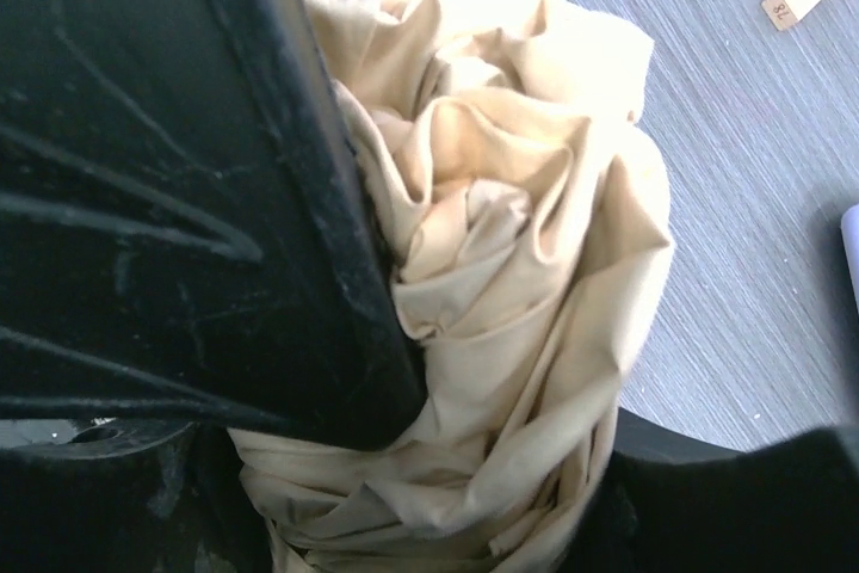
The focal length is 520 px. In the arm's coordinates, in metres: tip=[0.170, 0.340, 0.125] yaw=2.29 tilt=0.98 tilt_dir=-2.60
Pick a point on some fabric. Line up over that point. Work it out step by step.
Fabric: at (492, 86)
Spot straight below the gripper: (394, 346)
Error right in the picture ~ -0.008 m (measured parallel to the ground, though from here the point appears right of the landing spot)
Error up in the picture ~ 0.038 m
Picture right, in the arm's axes = (cos(yaw), sin(yaw)) = (cos(2.29), sin(2.29)) = (-0.659, 0.752)
Picture up, in the arm's axes = (-sin(yaw), cos(yaw)) = (-0.752, -0.659)
Move = error right * picture right + error up * picture up = -0.008 * (-0.659, 0.752) + 0.038 * (-0.752, -0.659) = (-0.023, -0.031) m
Target = tip + move = (0.170, 0.340) + (-0.023, -0.031) = (0.147, 0.309) m
Distance to move = sqrt((-0.023)**2 + (-0.031)**2) = 0.039 m
Lined up already (within 0.02 m)? 0.039 >= 0.02, so no
